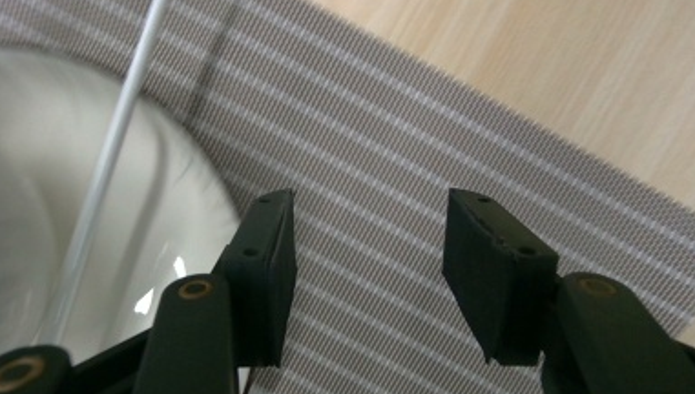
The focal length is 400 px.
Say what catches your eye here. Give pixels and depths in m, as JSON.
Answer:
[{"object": "plate", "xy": [37, 214], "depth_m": 0.155}]

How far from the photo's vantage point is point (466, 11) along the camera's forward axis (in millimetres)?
154

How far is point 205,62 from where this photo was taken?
158 mm

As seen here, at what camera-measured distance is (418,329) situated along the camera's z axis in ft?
0.55

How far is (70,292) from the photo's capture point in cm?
16.0

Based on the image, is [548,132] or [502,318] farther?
[548,132]

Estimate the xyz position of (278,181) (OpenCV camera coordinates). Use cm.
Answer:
(-2.8, -0.6, 16.2)

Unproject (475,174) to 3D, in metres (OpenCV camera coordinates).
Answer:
(0.051, -0.009, 0.159)

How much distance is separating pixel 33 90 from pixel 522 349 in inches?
7.08

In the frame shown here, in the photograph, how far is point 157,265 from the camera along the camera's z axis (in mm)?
164

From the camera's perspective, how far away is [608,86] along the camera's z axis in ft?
0.51

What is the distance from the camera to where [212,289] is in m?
0.07

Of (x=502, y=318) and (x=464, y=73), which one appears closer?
(x=502, y=318)

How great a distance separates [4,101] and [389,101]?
5.71 inches

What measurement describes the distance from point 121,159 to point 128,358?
0.389 ft

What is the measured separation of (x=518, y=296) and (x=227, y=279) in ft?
0.17

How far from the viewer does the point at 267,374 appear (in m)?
0.17
